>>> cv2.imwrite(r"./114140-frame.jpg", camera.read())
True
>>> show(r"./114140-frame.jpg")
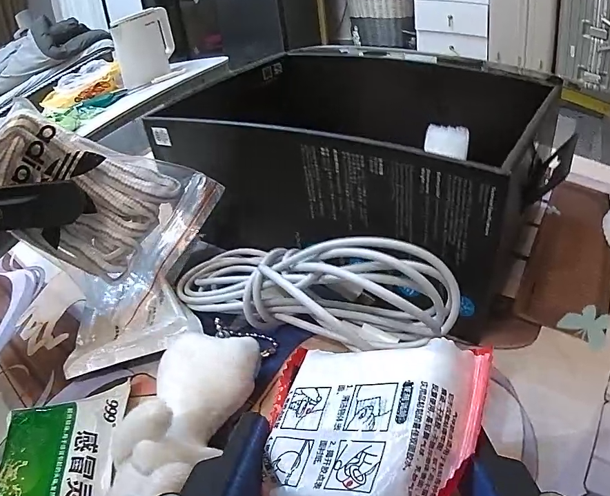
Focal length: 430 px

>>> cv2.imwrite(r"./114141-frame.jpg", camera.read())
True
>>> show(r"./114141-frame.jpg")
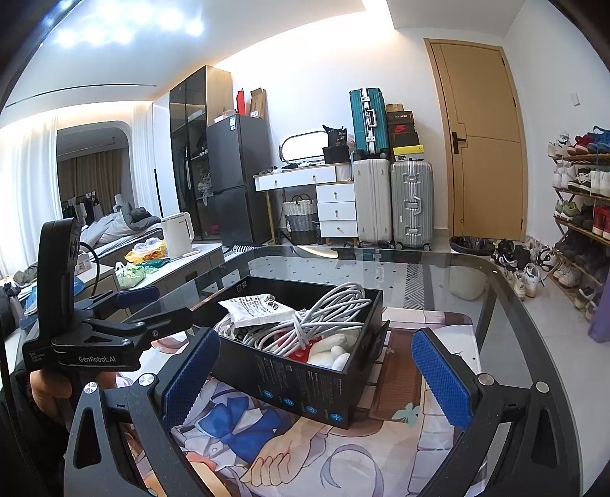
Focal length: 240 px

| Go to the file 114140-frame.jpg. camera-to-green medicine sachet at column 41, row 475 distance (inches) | 4.6 |
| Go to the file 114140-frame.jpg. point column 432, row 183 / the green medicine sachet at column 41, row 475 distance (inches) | 6.7 |
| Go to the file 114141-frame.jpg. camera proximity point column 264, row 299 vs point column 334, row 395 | point column 334, row 395 |
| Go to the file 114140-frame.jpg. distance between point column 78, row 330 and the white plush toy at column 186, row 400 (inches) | 3.8 |
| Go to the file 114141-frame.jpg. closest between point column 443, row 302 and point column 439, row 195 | point column 443, row 302 |
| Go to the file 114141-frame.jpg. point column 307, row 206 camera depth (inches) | 84.2 |
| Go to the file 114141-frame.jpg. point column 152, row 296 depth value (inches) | 8.9 |
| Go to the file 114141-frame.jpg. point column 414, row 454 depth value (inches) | 4.9 |
